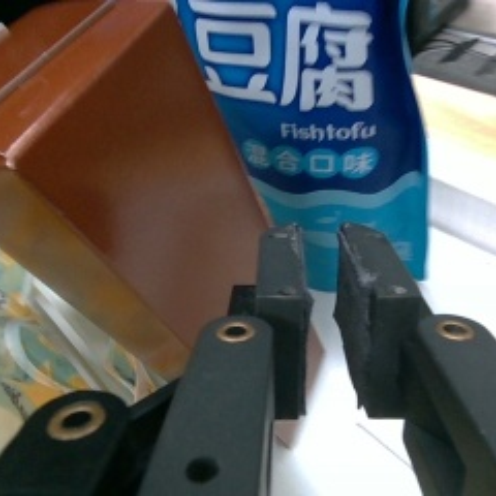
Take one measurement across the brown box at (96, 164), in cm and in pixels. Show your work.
Real size ≈ 7.3 cm
Edge pixels: (20, 261), (188, 49)
Apparent size = √((188 − 20)² + (261 − 49)²) = 270 px
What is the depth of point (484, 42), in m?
1.610
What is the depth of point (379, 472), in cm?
20.3
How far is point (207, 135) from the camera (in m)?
0.123
